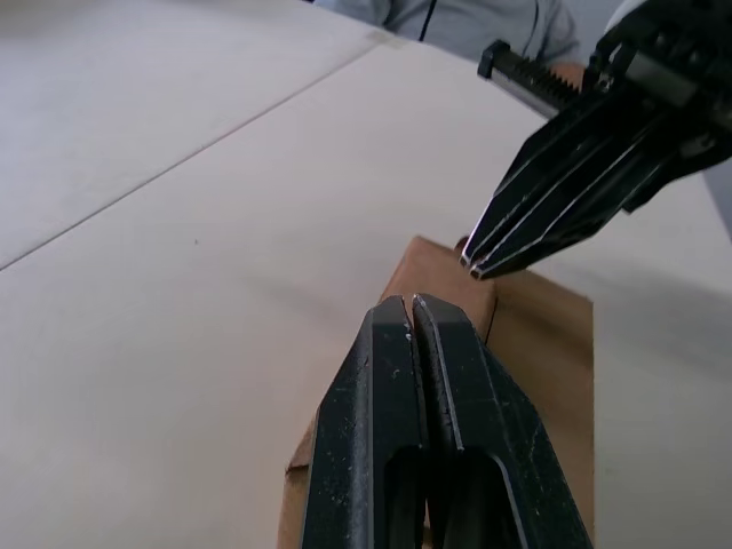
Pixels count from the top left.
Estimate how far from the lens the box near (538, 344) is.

Approx. 12.9 cm

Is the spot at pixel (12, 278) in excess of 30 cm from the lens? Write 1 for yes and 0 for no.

0

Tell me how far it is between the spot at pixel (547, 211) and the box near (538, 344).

Approx. 3.9 cm

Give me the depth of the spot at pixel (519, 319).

Approx. 13.2 cm

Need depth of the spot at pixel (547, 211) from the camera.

Approx. 11.6 cm

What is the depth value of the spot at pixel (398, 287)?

Approx. 13.0 cm

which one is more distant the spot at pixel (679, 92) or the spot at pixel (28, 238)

The spot at pixel (28, 238)

